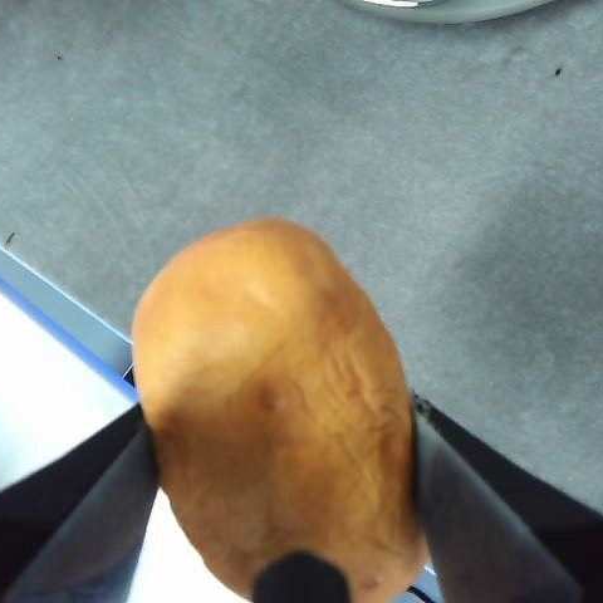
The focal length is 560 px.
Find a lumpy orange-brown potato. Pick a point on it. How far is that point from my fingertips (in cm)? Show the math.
Where the fingertips would meet: at (293, 409), depth ≈ 13.4 cm
Lumpy orange-brown potato: at (278, 407), depth ≈ 10.1 cm
Ahead = object depth - fingertip depth = 10.1 - 13.4 = -3.3 cm
Right of the fingertips ≈ -0.3 cm
Down from the fingertips ≈ -0.7 cm
Straight-line distance = √(ahead² + right² + down²) = √((-3.3)² + (-0.3)² + (-0.7)²) = 3.4 cm
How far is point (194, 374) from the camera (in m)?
0.103
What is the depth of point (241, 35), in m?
0.338
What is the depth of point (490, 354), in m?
0.297
